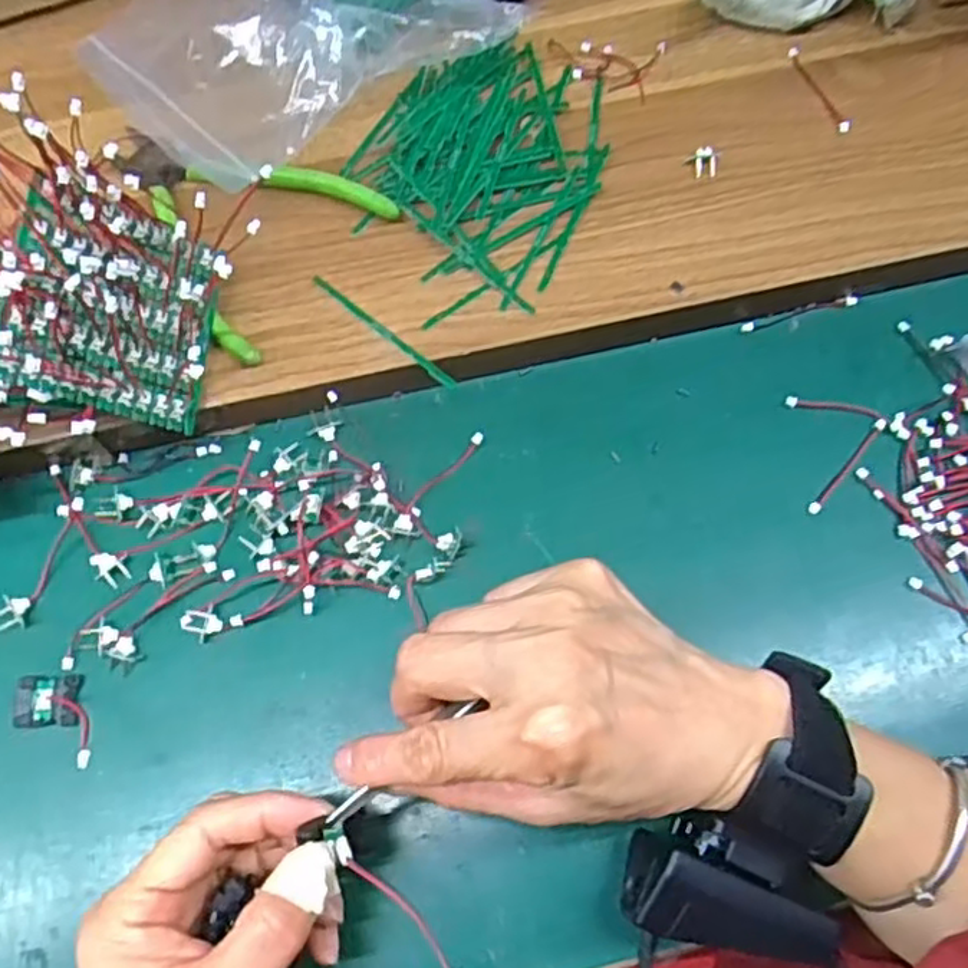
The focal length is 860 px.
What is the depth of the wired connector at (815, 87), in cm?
42.8
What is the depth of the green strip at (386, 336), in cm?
39.1
